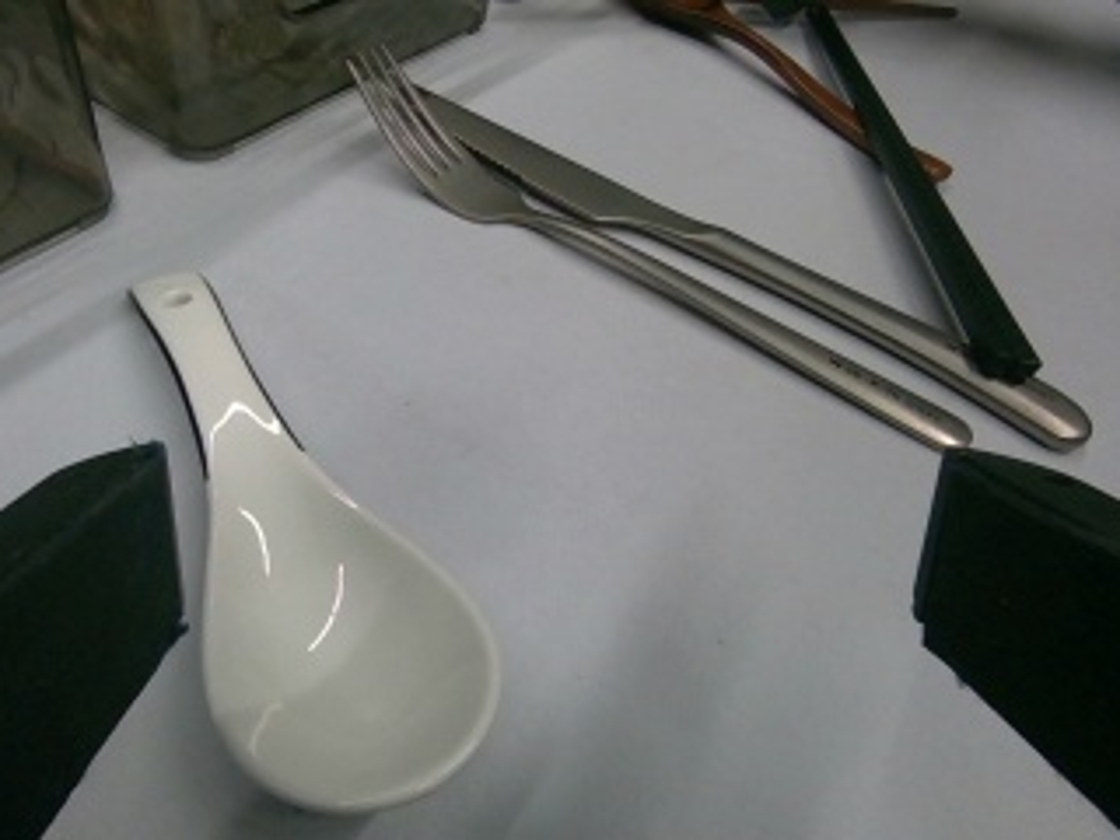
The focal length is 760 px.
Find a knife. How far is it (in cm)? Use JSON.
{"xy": [1034, 407], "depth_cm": 19.2}
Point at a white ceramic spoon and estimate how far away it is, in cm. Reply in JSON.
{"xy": [348, 645], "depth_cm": 12.3}
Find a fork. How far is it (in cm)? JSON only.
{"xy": [467, 187], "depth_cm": 22.2}
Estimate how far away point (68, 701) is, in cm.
6.6
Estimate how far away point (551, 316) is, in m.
0.196
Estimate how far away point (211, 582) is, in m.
0.126
